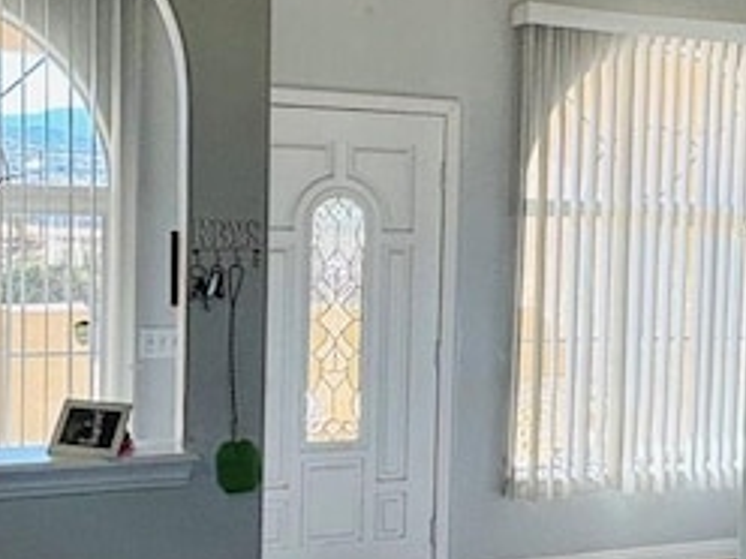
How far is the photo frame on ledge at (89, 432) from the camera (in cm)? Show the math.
Endpoints: (48, 443), (131, 443)
True span ≈ 18.3 cm
Apparent span = 131 − 48 = 83 px
Focal length ≈ 1100 px
Distance = focal length × true span ÷ apparent span = 1100 × 18.3 ÷ 83 = 242.5 cm
